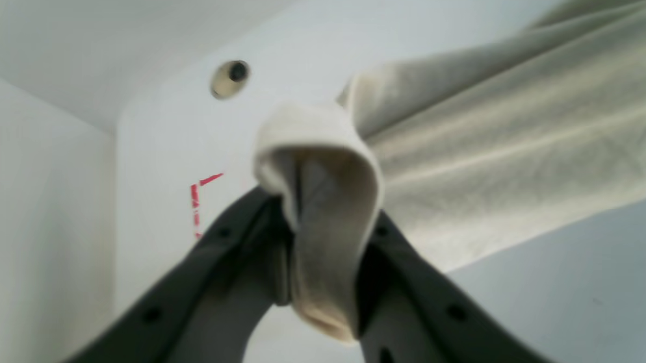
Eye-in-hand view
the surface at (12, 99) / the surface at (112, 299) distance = 36.1cm
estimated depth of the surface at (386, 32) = 42.5cm
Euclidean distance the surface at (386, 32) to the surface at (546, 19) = 15.9cm
